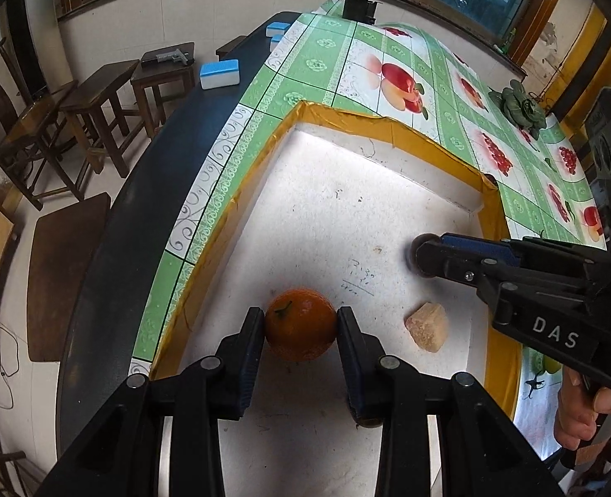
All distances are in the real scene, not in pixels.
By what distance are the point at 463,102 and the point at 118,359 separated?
0.56 m

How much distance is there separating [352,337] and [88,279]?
0.16 meters

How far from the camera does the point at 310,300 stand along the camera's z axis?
114 millimetres

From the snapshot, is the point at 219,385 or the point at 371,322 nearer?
the point at 219,385

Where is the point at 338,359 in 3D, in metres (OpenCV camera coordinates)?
(0.019, 0.062, 0.135)

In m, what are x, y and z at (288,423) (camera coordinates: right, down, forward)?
(-0.009, 0.094, 0.114)

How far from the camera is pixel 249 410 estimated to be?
113 millimetres

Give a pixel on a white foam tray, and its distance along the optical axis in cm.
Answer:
[345,138], 18.9 cm

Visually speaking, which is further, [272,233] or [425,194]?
[425,194]

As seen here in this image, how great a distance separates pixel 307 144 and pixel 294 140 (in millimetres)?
11

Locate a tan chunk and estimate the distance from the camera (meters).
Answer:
(427, 327), 0.135 meters

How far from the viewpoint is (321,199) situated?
174 millimetres

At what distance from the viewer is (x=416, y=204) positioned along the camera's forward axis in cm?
19.5

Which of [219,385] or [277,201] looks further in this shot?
[277,201]

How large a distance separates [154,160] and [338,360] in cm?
19.6

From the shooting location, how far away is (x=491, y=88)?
17.58 inches

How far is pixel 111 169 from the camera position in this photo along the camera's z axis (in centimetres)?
99.9

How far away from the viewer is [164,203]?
15.6cm

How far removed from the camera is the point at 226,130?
16.7 centimetres
